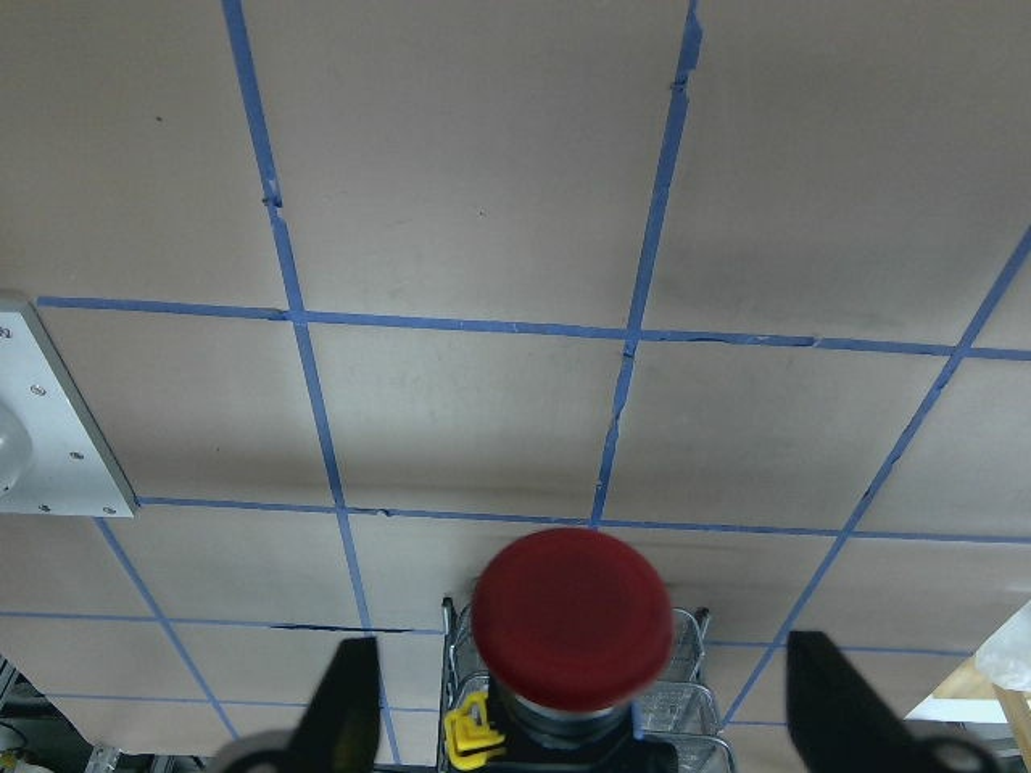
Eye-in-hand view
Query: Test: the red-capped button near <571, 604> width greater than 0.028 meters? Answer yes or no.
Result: yes
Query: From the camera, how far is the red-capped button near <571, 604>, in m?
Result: About 0.148 meters from the camera.
